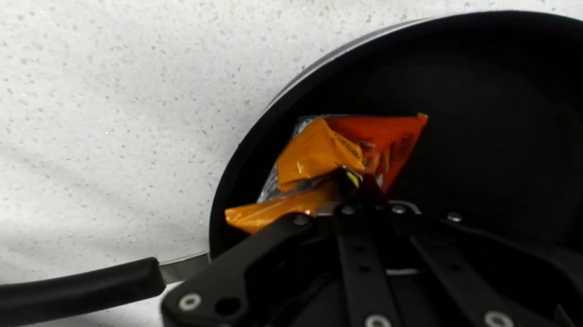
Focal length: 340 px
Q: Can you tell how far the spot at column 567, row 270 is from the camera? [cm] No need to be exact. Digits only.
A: 9
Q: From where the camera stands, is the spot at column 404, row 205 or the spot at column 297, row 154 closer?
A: spot at column 404, row 205
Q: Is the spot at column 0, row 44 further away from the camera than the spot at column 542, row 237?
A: No
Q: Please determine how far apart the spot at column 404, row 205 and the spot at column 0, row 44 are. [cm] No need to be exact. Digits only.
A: 24
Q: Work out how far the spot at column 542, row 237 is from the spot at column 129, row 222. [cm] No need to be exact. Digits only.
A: 33
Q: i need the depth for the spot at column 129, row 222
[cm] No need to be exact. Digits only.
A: 27
